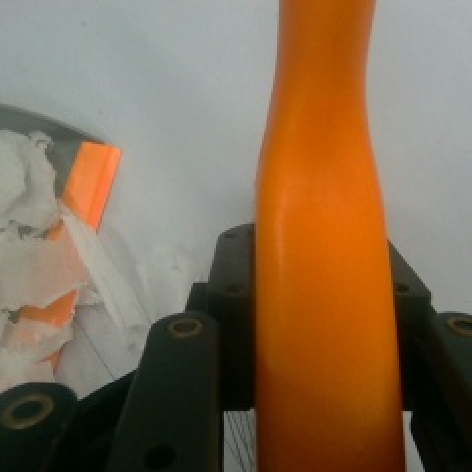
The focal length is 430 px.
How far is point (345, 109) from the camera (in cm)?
8.6
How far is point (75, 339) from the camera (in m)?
0.155
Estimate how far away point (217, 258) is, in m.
0.093
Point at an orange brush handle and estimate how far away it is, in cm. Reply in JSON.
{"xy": [329, 412], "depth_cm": 6.7}
